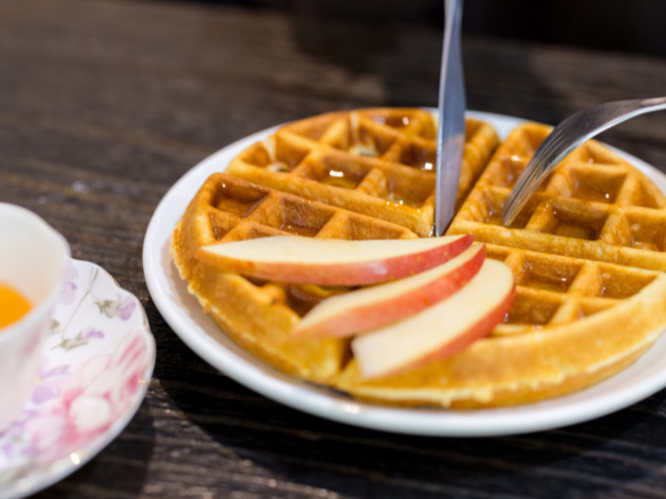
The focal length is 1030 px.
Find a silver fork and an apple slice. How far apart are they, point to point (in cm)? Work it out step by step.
Silver fork: at (594, 127), depth ≈ 37.1 cm
Apple slice: at (332, 258), depth ≈ 32.0 cm
Difference in the image plane ≈ 10.4 cm
Depth difference = 37.1 - 32.0 = 5.1 cm
Total distance = √(difference in the image plane² + depth difference²) = √(10.4² + 5.1²) = 11.6 cm
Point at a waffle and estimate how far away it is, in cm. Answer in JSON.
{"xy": [549, 249], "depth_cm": 36.1}
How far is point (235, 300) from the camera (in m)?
0.320
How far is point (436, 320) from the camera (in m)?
0.301
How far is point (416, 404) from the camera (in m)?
0.300
